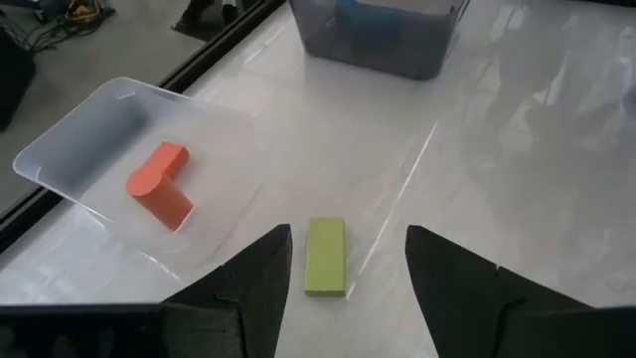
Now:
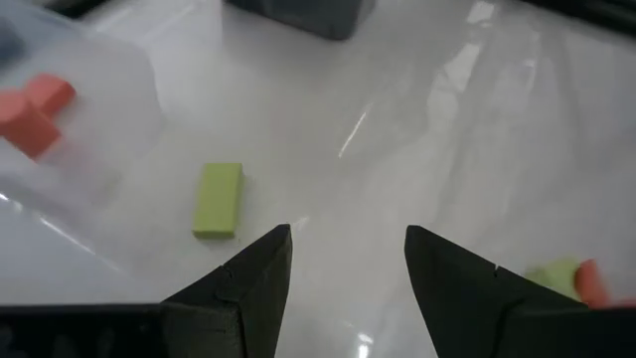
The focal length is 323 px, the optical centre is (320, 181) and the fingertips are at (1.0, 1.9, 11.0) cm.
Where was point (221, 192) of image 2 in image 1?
[328, 249]
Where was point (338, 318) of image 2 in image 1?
out of view
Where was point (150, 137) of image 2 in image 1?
[256, 193]
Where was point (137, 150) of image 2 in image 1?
[246, 207]
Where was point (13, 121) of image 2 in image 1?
[152, 194]
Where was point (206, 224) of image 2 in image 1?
[317, 283]
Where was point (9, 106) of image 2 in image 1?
[149, 181]
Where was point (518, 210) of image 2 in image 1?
out of view
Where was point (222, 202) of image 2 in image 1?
[331, 259]
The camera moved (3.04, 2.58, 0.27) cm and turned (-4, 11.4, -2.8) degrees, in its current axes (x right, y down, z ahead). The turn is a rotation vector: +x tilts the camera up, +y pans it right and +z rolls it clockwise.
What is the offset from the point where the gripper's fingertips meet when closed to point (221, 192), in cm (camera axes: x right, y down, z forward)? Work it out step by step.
In image 1: (328, 249)
Lens distortion: small
Without the rotation = (328, 249) rotated by (4, -11.4, 2.8) degrees = (261, 225)
Disparity in x = 261 − 221 = 40 px
Pixels from centre = 261 − 320 = -59 px
Depth = (focal length × move right − pixels from centre × move ahead) ÷ disparity = (323 × 3.04 − (-59) × 0.27) ÷ 40 = (981.92 − (-15.93)) ÷ 40 = 997.85 ÷ 40 = 24.9 cm
Right of the camera = (x − centre x) × depth ÷ focal length = (221 − 320) × 24.9 ÷ 323 = -7.6 cm
Down from the camera = (y − centre y) × depth ÷ focal length = (192 − 181) × 24.9 ÷ 323 = 0.8 cm
From the fingertips = (right, down, depth) − fingertips = (-7.6, 0.8, 24.9) − (1.0, 1.9, 11.0) = (-8.6, -1.1, 13.9) cm
Between the fingers? no
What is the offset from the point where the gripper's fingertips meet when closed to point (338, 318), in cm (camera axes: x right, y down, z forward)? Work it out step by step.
In image 1: out of view, so can't triangulate
Depth by eye ≈ 22.0 cm
Right of the camera = (x − centre x) × depth ÷ focal length = (338 − 320) × 22.0 ÷ 323 = 1.2 cm
Down from the camera = (y − centre y) × depth ÷ focal length = (318 − 181) × 22.0 ÷ 323 = 9.3 cm
From the fingertips = (right, down, depth) − fingertips = (1.2, 9.3, 22.0) − (1.0, 1.9, 11.0) = (0.2, 7.4, 11.0) cm
Between the fingers? no
